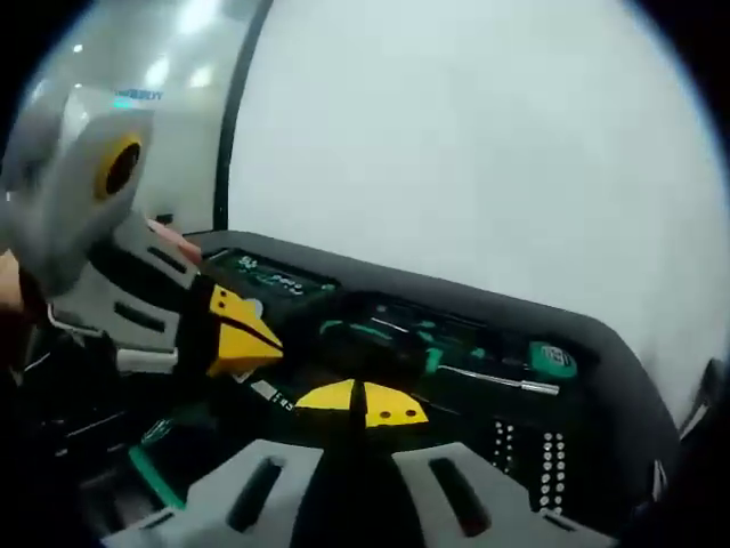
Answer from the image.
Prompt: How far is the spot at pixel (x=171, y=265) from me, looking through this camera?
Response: 101 mm.

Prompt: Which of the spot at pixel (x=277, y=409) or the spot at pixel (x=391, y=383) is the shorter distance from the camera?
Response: The spot at pixel (x=277, y=409).

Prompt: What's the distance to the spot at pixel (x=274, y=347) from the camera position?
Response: 135 mm.

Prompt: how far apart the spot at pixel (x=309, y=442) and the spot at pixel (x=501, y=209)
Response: 471 mm.

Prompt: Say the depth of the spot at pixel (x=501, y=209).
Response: 396 mm.

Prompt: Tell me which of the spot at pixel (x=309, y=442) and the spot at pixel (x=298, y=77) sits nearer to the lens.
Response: The spot at pixel (x=309, y=442).

